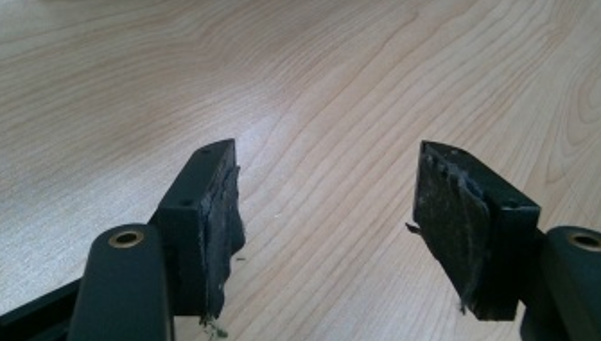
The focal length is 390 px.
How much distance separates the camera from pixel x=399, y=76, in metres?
Depth: 0.219 m.

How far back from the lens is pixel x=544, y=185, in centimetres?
About 23.2 cm from the camera.

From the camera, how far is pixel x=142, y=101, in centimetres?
It's 15.4 cm away.

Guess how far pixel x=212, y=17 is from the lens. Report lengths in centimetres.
I'd say 18.3 cm.

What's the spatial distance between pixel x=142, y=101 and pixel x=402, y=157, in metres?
Around 0.125 m.

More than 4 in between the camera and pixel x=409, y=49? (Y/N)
Y

